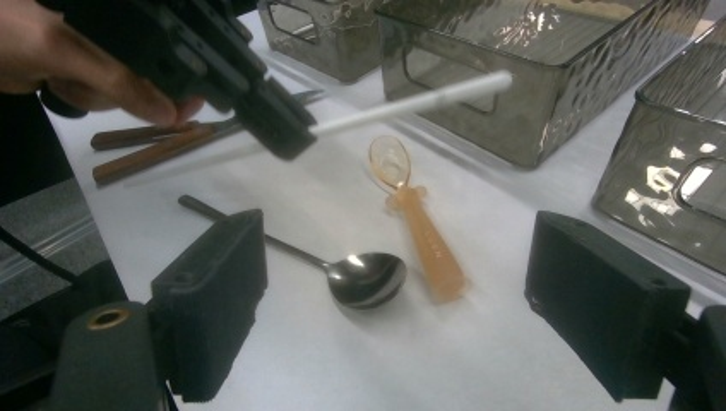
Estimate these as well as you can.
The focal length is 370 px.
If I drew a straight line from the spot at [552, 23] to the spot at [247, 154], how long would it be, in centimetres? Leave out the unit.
34.6
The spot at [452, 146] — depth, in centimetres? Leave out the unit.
28.1
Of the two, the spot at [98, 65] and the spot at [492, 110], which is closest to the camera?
spot at [98, 65]
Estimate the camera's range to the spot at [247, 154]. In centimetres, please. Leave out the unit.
30.5
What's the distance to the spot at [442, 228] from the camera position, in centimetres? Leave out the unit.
23.0
